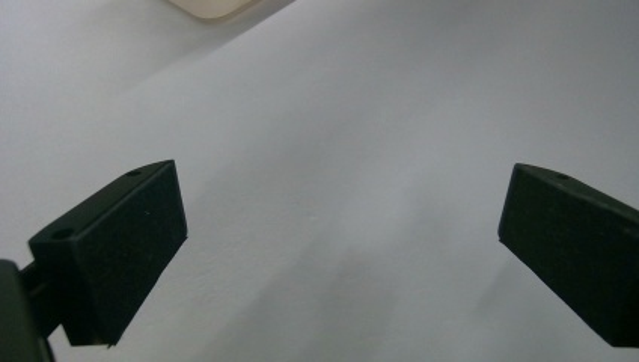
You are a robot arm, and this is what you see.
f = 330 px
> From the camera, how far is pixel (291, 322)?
5.1 inches or so.
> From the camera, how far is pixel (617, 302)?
2.4 inches or so.
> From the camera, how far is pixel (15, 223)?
6.6 inches or so.
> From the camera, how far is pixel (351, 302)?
5.2 inches or so.
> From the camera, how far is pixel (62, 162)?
7.3 inches or so.
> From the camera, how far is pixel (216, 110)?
7.7 inches or so.
